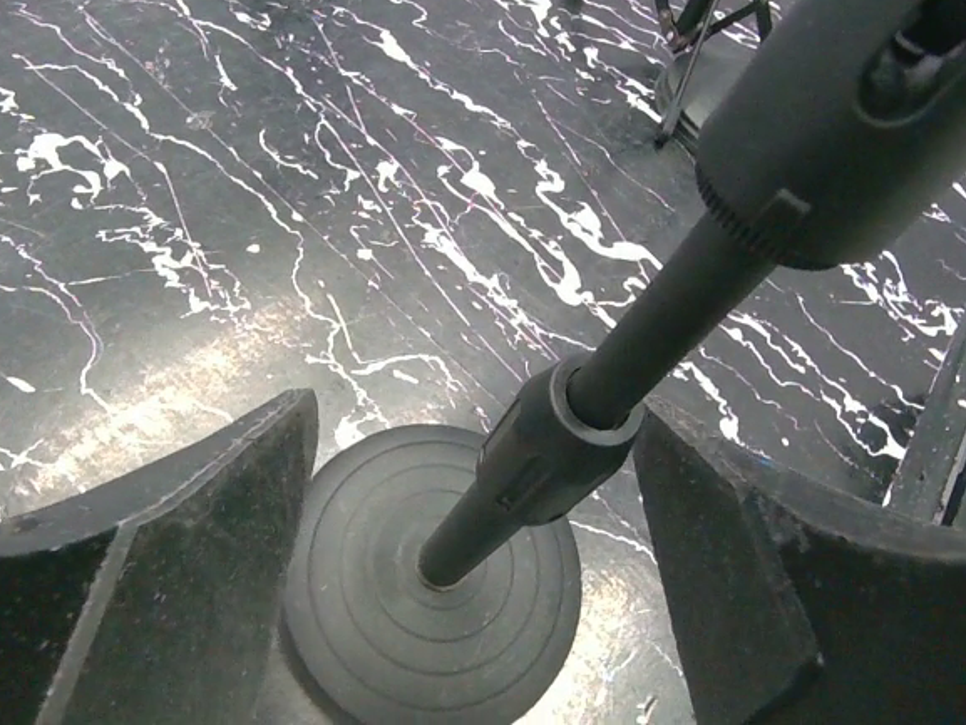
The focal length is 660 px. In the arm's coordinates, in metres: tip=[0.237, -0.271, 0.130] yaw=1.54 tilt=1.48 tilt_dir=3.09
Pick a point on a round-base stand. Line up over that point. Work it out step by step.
Round-base stand: at (399, 650)
Where the gripper would land: (400, 534)
Offset right in the image ≈ 0.003 m
Offset up in the image ≈ -0.036 m
Image right, in the arm's axes = (cos(yaw), sin(yaw)) = (cos(1.54), sin(1.54)) = (0.031, 1.000)
Image up, in the arm's axes = (-sin(yaw), cos(yaw)) = (-1.000, 0.031)
Move = offset right × image right + offset up × image up = 0.003 × (0.031, 1.000) + (-0.036) × (-1.000, 0.031) = (0.036, 0.002) m
Goal = tip + move = (0.237, -0.271) + (0.036, 0.002) = (0.273, -0.269) m
Distance to move = √(0.036² + 0.002²) = 0.036 m
Lined up before moving (within 0.02 m)? 0.036 ≥ 0.02, so no
